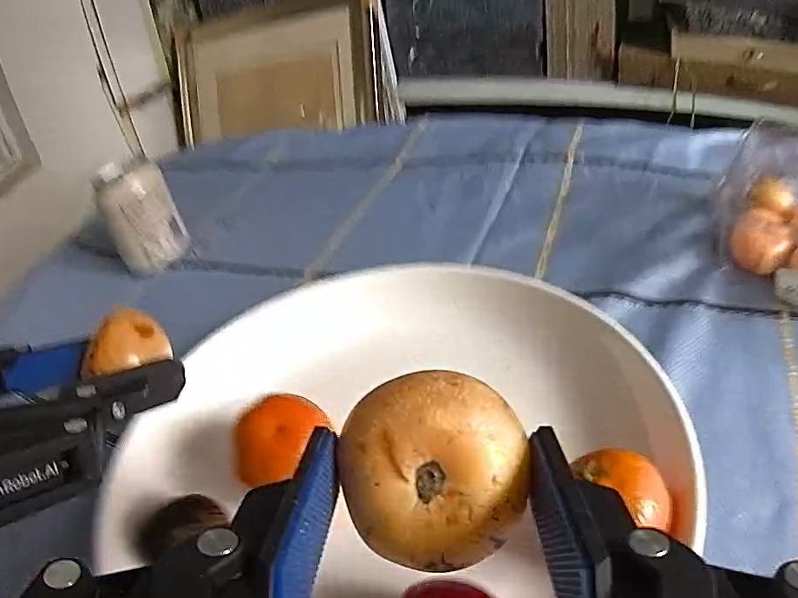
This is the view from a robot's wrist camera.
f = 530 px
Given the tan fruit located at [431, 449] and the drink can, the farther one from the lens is the drink can.
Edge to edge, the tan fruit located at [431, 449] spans 41 mm.
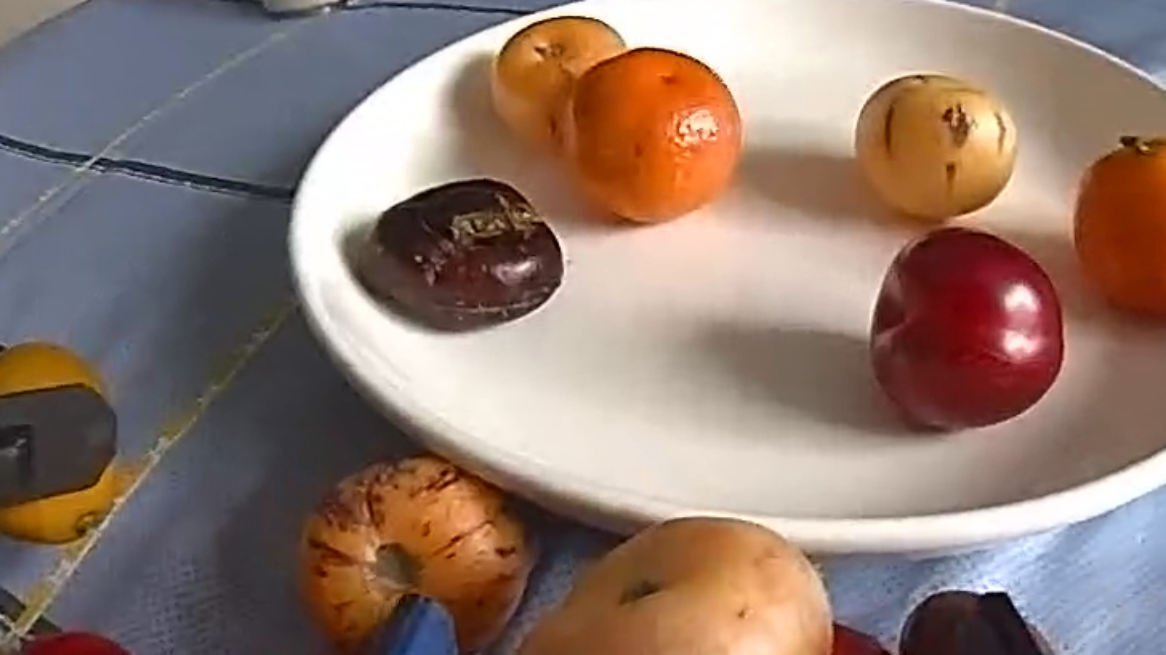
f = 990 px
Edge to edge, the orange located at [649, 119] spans 45 mm.
